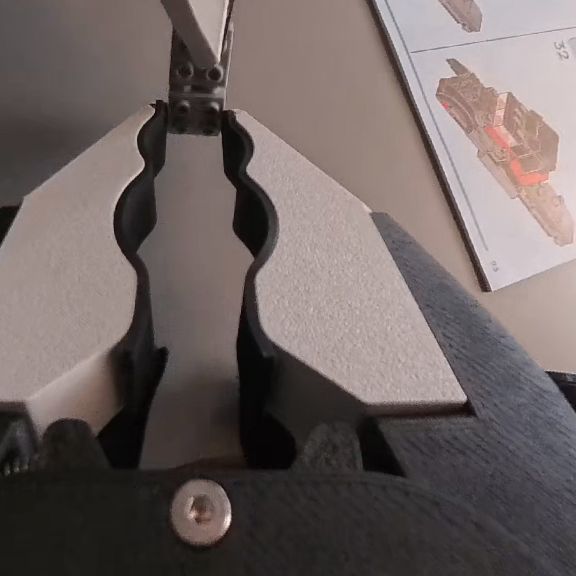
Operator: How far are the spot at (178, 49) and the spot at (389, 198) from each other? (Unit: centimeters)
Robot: 10.0 centimeters.
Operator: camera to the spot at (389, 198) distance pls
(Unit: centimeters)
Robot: 19.3 centimeters.
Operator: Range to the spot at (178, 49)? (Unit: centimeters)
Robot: 12.2 centimeters.
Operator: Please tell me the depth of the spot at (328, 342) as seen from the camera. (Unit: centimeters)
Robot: 7.8 centimeters.
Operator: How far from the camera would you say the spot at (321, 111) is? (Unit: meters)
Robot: 0.183 meters.
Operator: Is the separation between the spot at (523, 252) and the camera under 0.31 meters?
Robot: Yep.
